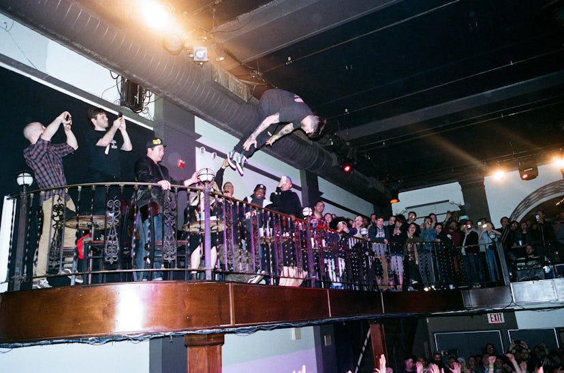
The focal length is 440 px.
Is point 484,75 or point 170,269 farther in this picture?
point 484,75

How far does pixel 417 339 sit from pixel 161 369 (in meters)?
10.3

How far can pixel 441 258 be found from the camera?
30.3 ft

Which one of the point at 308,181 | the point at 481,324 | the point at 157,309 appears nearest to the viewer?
the point at 157,309

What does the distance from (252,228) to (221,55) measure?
2822mm

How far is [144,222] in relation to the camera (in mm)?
4684

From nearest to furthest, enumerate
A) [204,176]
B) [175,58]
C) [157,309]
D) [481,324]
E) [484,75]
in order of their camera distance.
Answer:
[157,309] → [204,176] → [175,58] → [484,75] → [481,324]

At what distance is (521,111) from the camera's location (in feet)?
32.8

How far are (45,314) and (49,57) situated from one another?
10.7 ft

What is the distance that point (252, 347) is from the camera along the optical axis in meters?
7.64

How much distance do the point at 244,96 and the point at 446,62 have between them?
149 inches

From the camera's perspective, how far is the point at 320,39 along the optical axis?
22.9 ft

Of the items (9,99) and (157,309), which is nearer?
(157,309)

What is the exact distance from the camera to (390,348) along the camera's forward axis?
1200cm

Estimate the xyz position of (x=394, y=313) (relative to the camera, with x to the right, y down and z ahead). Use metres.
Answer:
(2.16, 2.44, 8.38)

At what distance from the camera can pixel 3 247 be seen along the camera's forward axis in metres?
4.71

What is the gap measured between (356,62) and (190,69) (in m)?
3.09

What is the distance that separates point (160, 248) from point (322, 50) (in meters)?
4.41

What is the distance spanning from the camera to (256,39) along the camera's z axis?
6.72 m

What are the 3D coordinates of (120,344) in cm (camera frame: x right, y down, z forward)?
(-203, 199, 548)

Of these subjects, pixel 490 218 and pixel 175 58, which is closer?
pixel 175 58

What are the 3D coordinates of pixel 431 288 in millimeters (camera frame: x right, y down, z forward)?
(3173, 2175, 9273)

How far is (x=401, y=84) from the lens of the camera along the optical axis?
8.70 metres
